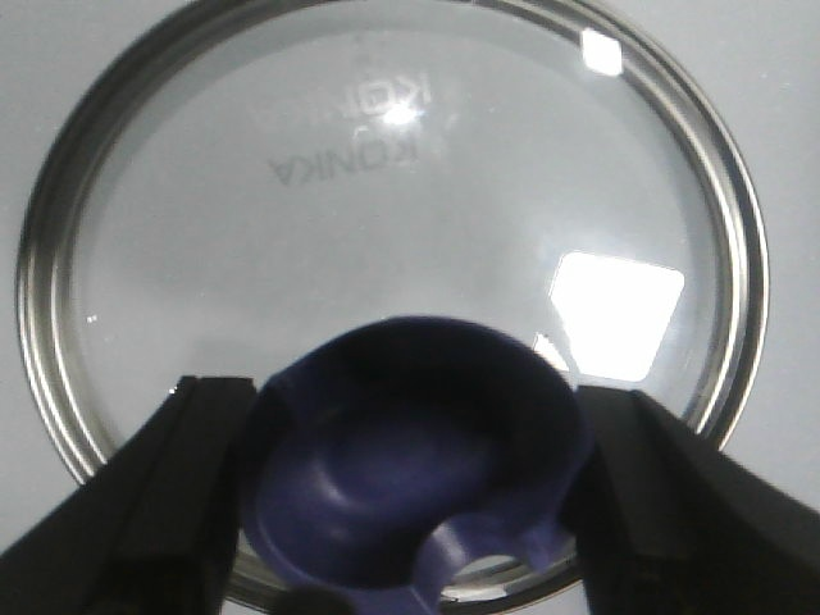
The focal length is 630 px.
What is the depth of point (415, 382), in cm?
10.0
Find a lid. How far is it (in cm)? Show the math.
Location: (279, 178)
Edge pixels: (21, 247), (755, 206)
Apparent span = √((755 - 21)² + (247 - 206)²) = 735 px
True span ≈ 17.3 cm
Distance = focal length × true span / apparent span = 630 × 17.3 / 735 = 14.8 cm
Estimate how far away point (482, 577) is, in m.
0.18
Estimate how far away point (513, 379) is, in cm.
9.7
